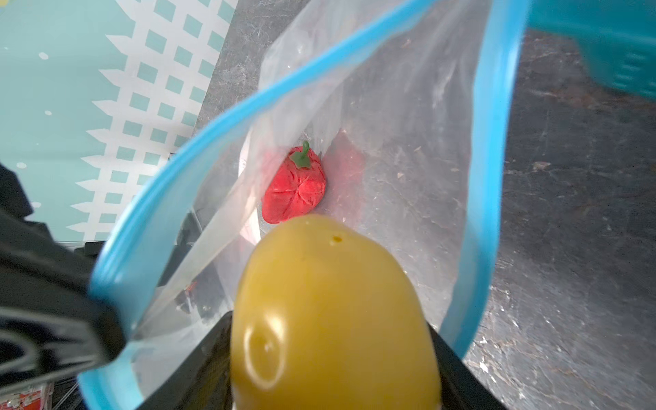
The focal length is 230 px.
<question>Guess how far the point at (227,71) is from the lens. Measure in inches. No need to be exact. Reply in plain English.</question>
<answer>The z-distance from the camera to the point at (227,71) is 17 in.</answer>
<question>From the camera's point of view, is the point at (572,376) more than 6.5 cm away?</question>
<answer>Yes.</answer>
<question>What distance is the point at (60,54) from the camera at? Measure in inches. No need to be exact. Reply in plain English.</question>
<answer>From where the picture was taken, the point at (60,54) is about 15 in away.</answer>
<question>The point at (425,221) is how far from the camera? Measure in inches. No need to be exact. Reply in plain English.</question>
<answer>Measured from the camera, the point at (425,221) is 7 in away.</answer>
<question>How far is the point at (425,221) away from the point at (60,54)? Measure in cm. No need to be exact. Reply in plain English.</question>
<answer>The distance of the point at (425,221) from the point at (60,54) is about 62 cm.</answer>
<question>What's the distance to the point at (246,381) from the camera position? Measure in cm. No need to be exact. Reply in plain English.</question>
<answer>The point at (246,381) has a depth from the camera of 6 cm.</answer>
